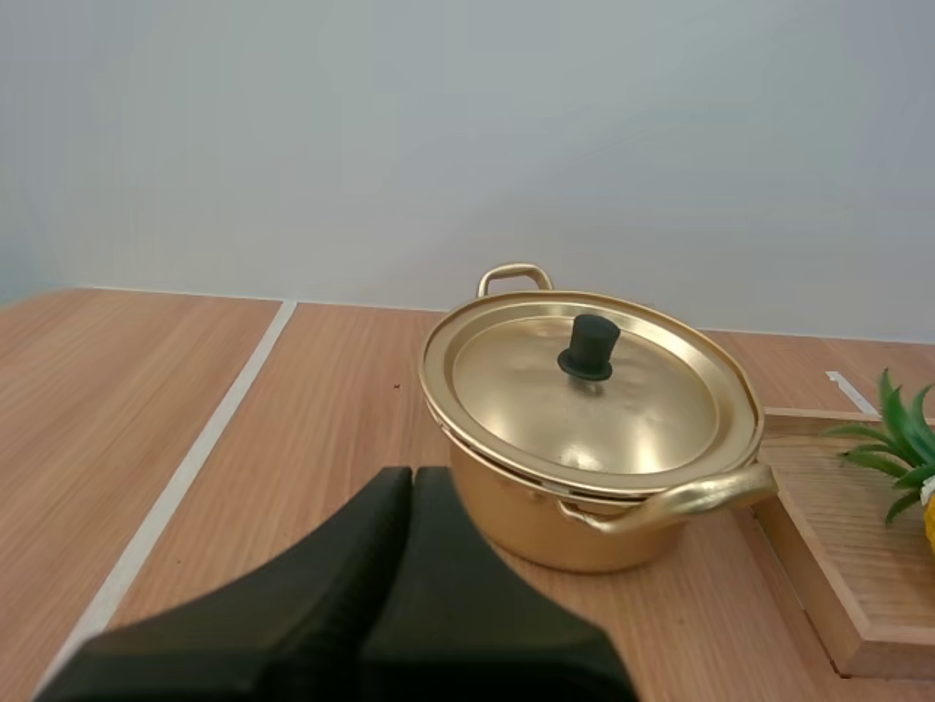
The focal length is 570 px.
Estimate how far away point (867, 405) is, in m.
0.414
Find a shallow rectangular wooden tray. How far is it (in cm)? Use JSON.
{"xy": [862, 576], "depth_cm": 27.0}
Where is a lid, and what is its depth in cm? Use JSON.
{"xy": [628, 408], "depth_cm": 26.2}
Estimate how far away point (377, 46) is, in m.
0.388
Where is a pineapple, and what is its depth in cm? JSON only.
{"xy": [900, 452], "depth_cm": 29.7}
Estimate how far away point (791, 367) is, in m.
0.453
